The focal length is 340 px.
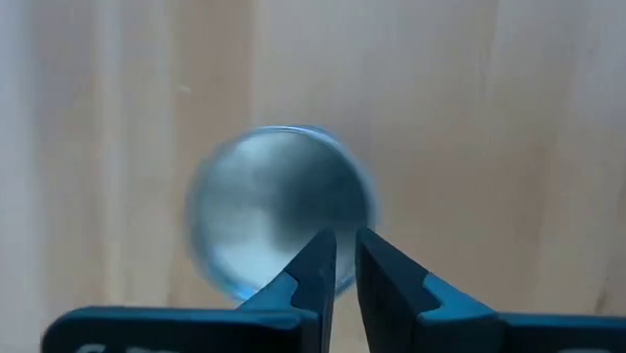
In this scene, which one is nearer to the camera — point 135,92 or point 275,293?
point 275,293

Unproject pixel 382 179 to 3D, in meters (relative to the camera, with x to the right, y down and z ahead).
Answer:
(0.044, 0.002, 0.214)

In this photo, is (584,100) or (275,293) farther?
(584,100)

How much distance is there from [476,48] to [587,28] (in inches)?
2.54

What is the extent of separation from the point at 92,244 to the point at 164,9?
158 millimetres

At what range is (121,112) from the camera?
8.35 inches

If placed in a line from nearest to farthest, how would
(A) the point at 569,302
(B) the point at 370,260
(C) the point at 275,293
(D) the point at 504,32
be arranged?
(C) the point at 275,293 → (B) the point at 370,260 → (D) the point at 504,32 → (A) the point at 569,302

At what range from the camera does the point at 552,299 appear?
0.224 meters

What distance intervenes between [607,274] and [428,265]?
0.387 ft

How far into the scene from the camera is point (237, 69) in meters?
0.207

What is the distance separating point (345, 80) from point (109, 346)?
0.191 meters

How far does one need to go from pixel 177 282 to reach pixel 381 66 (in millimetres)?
192

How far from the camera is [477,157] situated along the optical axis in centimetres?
21.1

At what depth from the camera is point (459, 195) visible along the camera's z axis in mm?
215

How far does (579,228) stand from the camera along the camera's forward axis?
8.52 inches

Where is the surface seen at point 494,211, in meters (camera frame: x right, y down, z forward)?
(0.116, 0.023, 0.216)

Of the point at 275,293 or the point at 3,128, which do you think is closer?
the point at 275,293

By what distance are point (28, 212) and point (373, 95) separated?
0.239 meters

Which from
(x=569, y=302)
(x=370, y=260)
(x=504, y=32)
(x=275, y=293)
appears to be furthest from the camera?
(x=569, y=302)

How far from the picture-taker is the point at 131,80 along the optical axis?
20.9 cm

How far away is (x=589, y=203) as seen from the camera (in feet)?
0.702

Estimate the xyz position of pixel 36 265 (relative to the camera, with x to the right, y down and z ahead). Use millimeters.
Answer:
(-190, 61, 228)

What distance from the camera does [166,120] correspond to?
212 millimetres
